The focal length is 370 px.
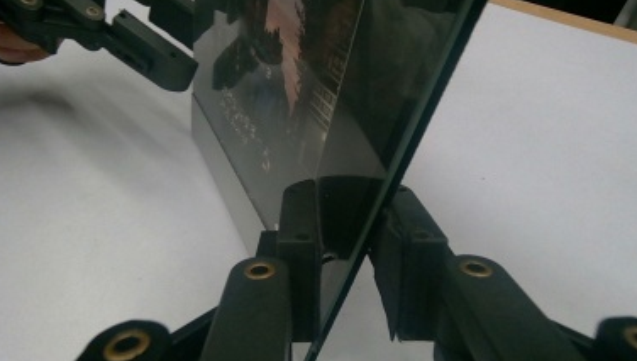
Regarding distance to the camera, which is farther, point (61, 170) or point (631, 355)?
point (61, 170)

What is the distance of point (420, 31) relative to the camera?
63 millimetres

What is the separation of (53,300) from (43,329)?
0.041 feet

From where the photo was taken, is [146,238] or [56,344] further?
[146,238]

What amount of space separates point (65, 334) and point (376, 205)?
14.0 centimetres

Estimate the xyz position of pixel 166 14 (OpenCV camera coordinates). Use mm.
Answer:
(-82, -90, 198)

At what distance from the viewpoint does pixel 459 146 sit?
22.4 centimetres

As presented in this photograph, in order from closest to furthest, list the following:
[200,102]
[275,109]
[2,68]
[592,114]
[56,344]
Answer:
[275,109] → [56,344] → [200,102] → [592,114] → [2,68]

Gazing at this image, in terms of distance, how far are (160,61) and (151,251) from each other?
0.089 metres

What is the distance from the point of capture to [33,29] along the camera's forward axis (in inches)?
6.03

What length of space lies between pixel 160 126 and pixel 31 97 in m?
0.105

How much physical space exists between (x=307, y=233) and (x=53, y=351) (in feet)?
0.421

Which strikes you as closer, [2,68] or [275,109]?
[275,109]

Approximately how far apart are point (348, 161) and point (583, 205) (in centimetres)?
17.2

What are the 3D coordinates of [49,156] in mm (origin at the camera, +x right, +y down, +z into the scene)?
(-159, -14, 213)

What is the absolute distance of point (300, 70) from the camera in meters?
0.094

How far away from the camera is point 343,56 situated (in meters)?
0.080

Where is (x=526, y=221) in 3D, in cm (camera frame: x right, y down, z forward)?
(10.4, 2.0, 18.5)

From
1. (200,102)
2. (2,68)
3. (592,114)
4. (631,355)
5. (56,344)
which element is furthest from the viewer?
(2,68)

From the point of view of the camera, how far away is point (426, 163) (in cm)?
21.3

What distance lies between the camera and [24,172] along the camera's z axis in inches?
8.02

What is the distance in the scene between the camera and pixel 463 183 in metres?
0.202

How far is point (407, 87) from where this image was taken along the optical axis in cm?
6.7
